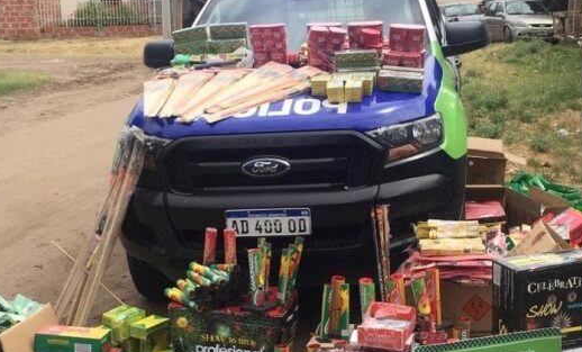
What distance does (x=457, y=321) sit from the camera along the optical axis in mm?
4794

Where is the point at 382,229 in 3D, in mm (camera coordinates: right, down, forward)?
(480, 283, 4789)

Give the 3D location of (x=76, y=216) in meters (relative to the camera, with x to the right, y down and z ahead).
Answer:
(-1.91, 0.36, 8.28)

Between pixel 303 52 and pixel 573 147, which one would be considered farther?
pixel 573 147

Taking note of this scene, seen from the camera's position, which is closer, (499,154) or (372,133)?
(372,133)

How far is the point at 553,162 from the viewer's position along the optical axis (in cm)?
1011

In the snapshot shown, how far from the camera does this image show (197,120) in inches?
203

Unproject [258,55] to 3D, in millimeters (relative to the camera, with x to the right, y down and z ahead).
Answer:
(-213, -805, 6171)

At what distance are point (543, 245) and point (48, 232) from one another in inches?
171

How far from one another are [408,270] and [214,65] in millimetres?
2233

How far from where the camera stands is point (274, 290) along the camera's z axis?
4.85 metres

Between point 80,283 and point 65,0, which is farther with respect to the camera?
point 65,0

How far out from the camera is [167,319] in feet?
16.2

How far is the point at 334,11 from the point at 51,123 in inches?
336

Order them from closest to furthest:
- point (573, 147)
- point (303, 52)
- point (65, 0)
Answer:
1. point (303, 52)
2. point (573, 147)
3. point (65, 0)

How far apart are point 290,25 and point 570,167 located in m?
4.31

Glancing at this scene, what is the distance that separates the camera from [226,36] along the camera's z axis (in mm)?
6430

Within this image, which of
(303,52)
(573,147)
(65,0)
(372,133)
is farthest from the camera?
(65,0)

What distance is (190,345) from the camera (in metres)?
4.81

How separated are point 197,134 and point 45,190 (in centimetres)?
477

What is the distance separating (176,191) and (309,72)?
118cm

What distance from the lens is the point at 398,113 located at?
16.5 feet

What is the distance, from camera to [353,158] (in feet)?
16.1
